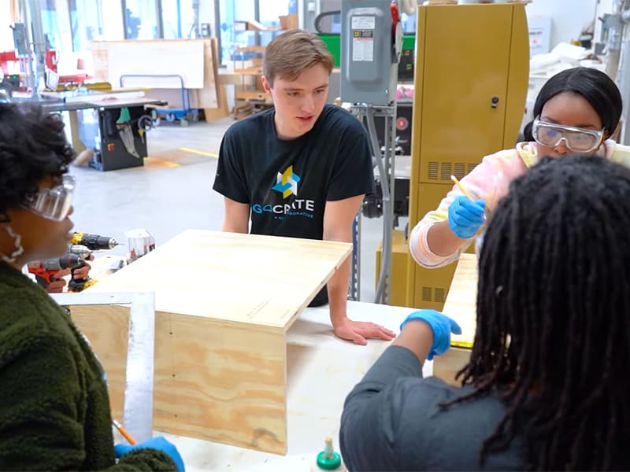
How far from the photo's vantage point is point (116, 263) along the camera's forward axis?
1931mm

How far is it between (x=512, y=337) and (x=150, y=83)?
8.45 meters

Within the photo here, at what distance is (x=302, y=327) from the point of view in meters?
1.65

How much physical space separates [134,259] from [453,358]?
1.08m

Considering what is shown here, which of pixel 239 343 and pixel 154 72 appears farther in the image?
pixel 154 72

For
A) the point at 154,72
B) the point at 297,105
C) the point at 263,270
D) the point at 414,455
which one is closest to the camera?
the point at 414,455

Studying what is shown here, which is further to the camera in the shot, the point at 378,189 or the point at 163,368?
the point at 378,189

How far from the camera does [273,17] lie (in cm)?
959

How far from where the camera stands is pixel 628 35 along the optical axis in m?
3.37

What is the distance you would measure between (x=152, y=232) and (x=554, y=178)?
3770mm

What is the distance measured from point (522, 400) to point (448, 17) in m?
2.28

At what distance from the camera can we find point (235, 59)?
30.2 ft

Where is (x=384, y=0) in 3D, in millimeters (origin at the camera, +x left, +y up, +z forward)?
(-289, 979, 2447)

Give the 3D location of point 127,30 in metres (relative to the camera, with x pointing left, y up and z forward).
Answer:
(3.06, 3.37, 9.65)

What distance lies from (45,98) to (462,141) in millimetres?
3797

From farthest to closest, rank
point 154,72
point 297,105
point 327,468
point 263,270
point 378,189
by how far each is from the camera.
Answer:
point 154,72 > point 378,189 > point 297,105 > point 263,270 > point 327,468

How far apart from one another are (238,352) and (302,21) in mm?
7341

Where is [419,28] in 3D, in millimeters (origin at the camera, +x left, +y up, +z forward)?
(-462, 919, 2611)

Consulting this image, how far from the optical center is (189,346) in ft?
3.56

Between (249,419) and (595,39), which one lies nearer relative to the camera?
(249,419)

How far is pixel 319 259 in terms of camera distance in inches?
51.7

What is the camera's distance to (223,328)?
1.04 m

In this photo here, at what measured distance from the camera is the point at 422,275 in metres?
2.79
